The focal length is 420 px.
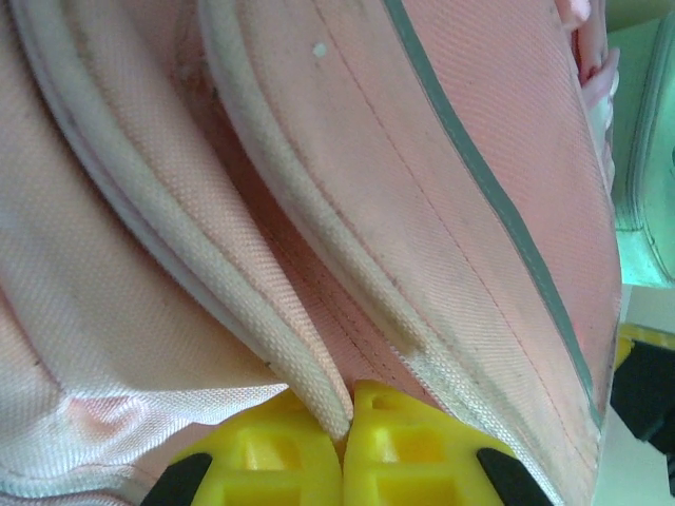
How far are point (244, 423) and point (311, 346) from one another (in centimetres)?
1.9

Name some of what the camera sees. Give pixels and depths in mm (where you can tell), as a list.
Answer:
- mint-green case [645,138]: 366 mm
- student bag [443,211]

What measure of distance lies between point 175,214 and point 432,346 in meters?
0.06

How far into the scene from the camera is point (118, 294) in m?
0.07

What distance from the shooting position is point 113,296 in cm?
6.9

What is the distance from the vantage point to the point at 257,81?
2.66 inches

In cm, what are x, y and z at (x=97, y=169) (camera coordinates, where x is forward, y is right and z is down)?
(6.3, -3.7, -1.3)

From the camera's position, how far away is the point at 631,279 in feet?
1.64

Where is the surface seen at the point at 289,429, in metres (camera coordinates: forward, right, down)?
(0.071, -0.008, 0.031)

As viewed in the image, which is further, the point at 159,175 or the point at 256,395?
the point at 256,395

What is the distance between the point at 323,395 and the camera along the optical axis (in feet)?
0.23

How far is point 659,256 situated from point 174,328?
527mm

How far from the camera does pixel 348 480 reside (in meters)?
0.06

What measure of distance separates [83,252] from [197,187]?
0.02 metres

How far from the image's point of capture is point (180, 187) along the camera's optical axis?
0.204ft

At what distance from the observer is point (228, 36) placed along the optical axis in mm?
66

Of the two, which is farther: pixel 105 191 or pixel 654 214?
pixel 654 214

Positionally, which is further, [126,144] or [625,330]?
[625,330]
